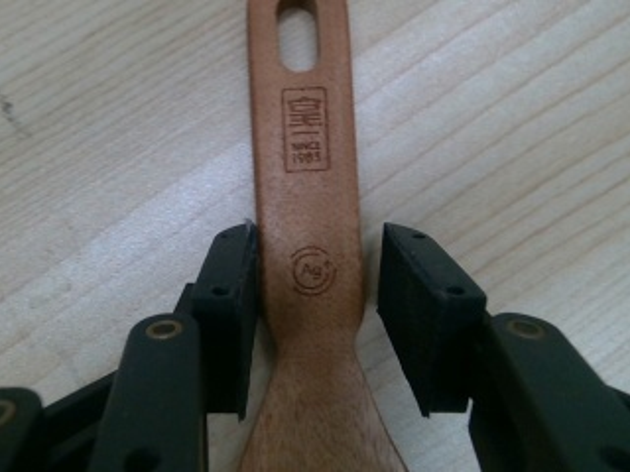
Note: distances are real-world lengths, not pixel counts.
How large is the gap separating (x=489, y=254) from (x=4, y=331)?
0.130 metres

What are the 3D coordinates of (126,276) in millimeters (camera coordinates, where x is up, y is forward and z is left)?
(-11, 108, 50)

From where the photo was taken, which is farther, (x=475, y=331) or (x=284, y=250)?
(x=284, y=250)

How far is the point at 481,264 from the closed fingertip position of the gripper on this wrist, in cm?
4.4

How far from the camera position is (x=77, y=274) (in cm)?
10.8

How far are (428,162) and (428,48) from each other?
30 mm

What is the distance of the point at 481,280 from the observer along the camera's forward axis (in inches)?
4.57

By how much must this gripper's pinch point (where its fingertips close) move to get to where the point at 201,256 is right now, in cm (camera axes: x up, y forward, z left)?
(0.2, -0.4, 2.9)

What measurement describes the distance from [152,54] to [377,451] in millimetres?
107

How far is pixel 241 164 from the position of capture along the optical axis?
110 millimetres

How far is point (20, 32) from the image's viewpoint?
10.5cm

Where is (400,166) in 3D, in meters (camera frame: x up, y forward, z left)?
(0.018, 0.114, -0.022)

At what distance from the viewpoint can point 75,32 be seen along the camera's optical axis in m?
0.106

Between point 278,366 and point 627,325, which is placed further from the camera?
point 627,325

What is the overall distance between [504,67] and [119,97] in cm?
10.1

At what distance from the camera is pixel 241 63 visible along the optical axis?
110 mm

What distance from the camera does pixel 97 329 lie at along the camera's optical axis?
108 mm

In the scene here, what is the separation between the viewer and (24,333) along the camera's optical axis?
0.350ft

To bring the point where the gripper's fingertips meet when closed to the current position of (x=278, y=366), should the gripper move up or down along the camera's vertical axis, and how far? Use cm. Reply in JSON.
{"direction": "down", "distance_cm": 2.0}

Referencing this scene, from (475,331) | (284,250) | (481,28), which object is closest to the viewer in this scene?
(475,331)

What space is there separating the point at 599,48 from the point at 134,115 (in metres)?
0.122

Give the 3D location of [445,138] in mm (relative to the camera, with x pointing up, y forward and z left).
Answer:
(25, 115, -34)

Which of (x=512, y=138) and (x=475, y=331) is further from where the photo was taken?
(x=512, y=138)

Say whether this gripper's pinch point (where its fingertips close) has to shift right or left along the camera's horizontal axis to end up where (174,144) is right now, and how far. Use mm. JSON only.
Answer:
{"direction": "left", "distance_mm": 36}

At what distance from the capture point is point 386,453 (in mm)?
84

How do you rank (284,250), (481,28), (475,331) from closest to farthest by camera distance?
(475,331), (284,250), (481,28)

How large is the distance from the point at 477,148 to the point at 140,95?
8.9 cm
